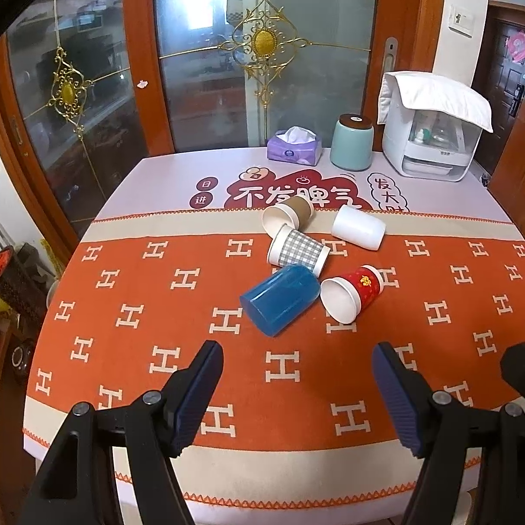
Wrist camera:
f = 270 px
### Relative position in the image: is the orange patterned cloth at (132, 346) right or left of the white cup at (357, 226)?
left

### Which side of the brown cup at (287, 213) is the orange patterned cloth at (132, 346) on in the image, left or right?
left

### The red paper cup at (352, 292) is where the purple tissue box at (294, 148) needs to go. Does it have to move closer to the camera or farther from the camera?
closer

